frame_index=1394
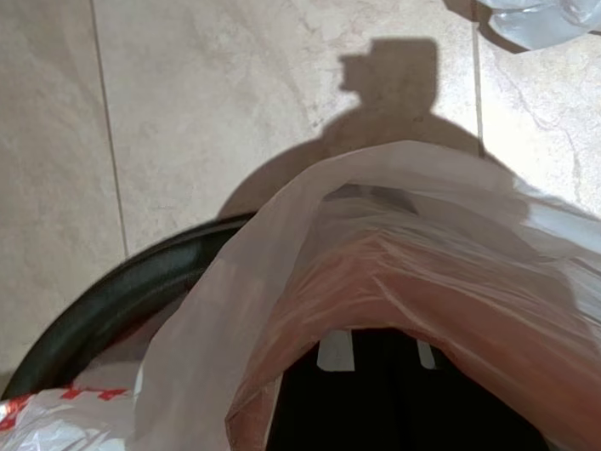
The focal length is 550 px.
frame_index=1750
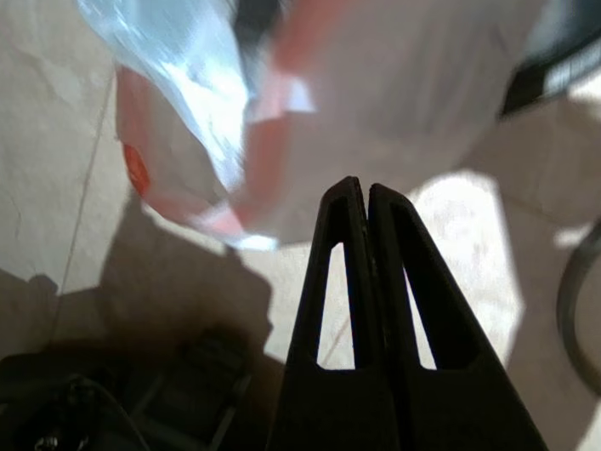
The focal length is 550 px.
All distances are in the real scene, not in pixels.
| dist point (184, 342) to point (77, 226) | 0.170 m |
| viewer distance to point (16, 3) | 0.514 m |
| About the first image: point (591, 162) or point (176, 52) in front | point (591, 162) |
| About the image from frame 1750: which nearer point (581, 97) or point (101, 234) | point (581, 97) |
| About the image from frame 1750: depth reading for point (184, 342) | 0.622 m |
